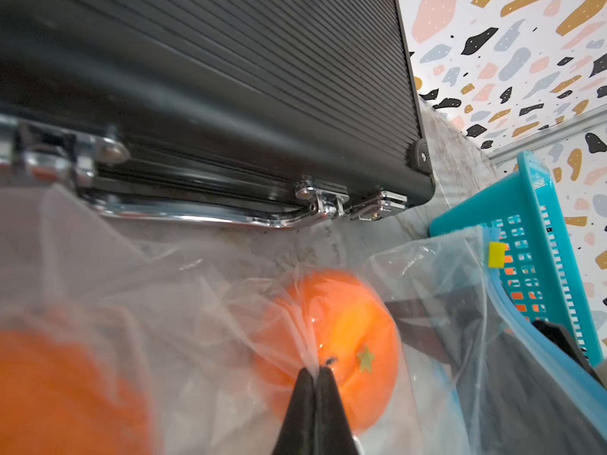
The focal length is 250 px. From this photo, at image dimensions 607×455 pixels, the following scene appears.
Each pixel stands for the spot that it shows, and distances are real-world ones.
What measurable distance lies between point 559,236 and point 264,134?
0.485m

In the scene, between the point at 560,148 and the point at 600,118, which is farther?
the point at 560,148

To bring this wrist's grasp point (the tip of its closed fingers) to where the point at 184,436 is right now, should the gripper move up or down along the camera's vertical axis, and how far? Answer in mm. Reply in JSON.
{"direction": "down", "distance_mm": 21}

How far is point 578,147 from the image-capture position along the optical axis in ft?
1.766

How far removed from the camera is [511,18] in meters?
0.315

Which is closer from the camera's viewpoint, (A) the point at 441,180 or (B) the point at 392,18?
(B) the point at 392,18

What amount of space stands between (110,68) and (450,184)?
413 millimetres

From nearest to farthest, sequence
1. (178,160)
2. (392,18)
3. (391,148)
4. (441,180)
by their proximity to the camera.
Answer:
(178,160), (391,148), (392,18), (441,180)

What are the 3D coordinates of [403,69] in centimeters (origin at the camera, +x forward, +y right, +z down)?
(18.3, 7.2, -10.6)

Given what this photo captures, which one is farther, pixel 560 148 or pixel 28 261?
pixel 560 148

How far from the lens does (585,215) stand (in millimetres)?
526

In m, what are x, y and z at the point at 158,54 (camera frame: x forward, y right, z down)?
(0.071, -0.038, -0.043)

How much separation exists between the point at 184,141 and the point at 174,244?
5.0 cm

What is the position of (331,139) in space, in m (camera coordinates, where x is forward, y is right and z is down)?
(0.110, 0.012, -0.035)

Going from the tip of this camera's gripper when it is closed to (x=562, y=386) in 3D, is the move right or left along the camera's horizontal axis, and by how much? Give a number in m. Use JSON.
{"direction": "right", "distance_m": 0.111}

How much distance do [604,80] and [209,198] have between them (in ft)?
2.286

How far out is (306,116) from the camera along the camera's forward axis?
0.103m

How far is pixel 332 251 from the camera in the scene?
18.2 centimetres

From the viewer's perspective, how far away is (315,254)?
0.563 ft

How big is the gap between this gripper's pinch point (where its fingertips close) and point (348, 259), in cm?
10.6

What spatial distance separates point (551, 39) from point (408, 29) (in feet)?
0.720

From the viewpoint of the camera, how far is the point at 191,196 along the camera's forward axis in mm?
120

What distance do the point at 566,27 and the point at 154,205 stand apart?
0.530m

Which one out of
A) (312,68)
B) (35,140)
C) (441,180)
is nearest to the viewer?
(35,140)

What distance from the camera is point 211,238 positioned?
0.424ft

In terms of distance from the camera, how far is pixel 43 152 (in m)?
0.072

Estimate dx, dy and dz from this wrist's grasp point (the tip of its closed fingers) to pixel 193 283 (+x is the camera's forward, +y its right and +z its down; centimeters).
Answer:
(2.5, -5.5, -3.0)
